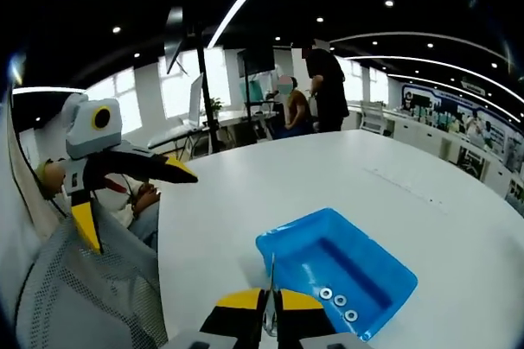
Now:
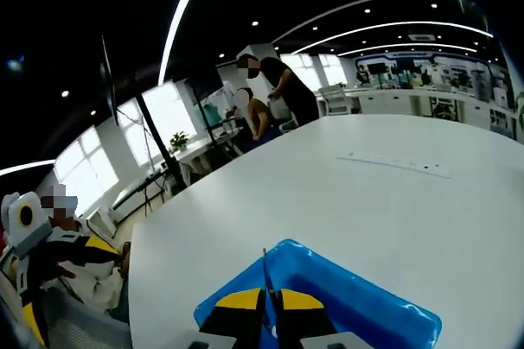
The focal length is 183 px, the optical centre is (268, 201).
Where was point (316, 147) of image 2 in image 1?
[347, 154]
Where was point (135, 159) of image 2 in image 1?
[164, 110]
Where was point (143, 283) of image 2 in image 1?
[175, 218]
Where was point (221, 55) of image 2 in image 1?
[277, 38]
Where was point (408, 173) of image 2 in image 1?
[415, 199]
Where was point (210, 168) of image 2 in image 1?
[235, 141]
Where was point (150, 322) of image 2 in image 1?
[180, 251]
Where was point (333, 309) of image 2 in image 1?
[343, 266]
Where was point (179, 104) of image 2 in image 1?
[222, 71]
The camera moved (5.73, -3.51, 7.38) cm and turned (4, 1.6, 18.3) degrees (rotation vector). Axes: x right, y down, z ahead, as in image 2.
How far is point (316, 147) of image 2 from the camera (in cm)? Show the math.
Match in image 1: (347, 154)
Lens distortion: too large to triangulate
Estimated depth ~ 55.3 cm
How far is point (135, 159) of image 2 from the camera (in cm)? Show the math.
Match in image 1: (164, 110)
Lens distortion: too large to triangulate
Estimated depth ~ 323.8 cm
